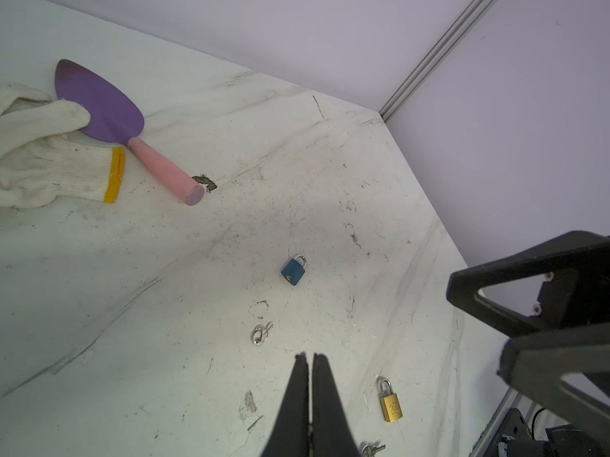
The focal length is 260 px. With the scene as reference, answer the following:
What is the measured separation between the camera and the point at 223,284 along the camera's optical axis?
29.4cm

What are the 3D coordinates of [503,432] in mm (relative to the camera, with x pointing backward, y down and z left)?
(-400, 301, -314)

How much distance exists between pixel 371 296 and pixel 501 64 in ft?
2.011

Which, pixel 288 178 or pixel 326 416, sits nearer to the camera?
pixel 326 416

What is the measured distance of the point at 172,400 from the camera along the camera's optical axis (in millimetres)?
225

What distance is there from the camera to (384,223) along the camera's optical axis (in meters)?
0.519

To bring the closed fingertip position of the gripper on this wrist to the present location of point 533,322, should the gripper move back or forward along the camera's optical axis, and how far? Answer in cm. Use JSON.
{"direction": "forward", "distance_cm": 4.5}

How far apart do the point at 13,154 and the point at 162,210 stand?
0.123m

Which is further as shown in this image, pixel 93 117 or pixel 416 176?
pixel 416 176

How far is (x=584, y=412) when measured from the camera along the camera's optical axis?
0.084m

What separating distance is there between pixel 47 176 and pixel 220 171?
171 millimetres

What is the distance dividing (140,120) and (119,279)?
0.635 feet

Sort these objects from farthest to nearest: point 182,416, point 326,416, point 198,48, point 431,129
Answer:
point 431,129
point 198,48
point 182,416
point 326,416

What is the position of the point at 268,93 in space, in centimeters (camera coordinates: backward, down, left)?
(-52.1, -25.7, 7.2)

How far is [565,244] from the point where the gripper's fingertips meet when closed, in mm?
143

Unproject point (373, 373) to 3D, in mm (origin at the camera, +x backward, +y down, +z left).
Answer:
(-339, 178, -90)

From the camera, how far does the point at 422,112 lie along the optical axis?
73.5 centimetres

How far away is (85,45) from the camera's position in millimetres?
347

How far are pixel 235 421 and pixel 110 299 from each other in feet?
0.501

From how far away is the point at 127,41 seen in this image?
0.387 meters

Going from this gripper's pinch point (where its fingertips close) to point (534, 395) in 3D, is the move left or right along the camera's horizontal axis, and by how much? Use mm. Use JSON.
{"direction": "right", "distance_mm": 78}

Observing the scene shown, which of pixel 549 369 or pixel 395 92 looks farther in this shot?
pixel 395 92

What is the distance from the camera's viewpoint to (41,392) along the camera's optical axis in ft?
0.626

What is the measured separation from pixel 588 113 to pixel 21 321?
2.862ft

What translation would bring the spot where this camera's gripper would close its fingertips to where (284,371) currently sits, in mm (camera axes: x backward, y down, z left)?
(-188, 96, 25)

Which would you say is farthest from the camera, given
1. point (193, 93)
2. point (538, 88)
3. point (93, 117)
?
point (538, 88)

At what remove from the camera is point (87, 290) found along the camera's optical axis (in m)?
0.231
